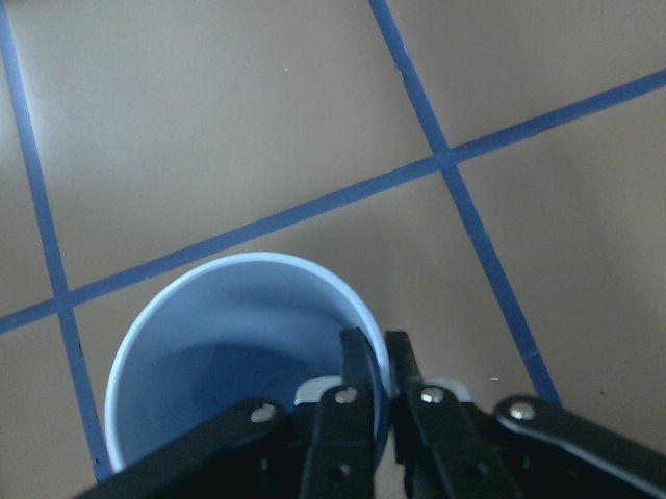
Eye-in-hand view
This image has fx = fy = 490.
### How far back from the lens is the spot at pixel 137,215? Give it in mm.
About 291 mm from the camera.

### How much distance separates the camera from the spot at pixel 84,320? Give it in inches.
Close to 11.2 in.

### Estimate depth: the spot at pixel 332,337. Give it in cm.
About 20.2 cm.

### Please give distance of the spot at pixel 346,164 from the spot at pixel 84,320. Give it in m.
I'd say 0.178 m.

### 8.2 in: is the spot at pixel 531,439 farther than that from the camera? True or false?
false

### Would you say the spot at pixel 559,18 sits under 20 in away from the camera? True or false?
true

